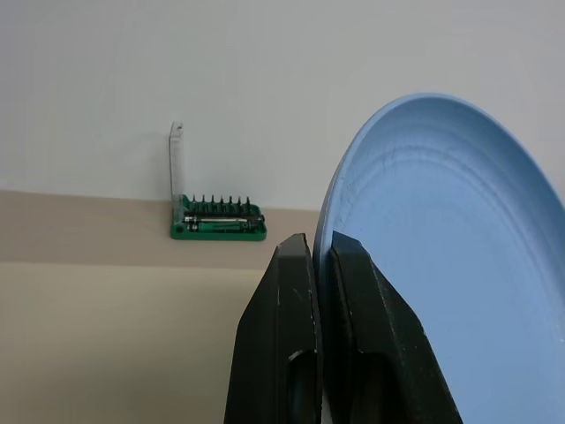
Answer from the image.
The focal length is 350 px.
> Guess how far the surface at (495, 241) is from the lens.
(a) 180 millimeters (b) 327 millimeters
(a) 180 millimeters
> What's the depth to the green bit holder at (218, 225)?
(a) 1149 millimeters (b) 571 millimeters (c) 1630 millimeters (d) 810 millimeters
(b) 571 millimeters
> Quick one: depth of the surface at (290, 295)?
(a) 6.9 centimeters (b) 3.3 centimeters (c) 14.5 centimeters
(a) 6.9 centimeters
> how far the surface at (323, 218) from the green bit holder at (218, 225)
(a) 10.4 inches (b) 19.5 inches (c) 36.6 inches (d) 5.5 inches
(b) 19.5 inches
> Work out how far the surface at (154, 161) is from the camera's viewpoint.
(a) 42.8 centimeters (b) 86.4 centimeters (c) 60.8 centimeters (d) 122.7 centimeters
(c) 60.8 centimeters
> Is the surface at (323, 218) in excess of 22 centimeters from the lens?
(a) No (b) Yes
(a) No
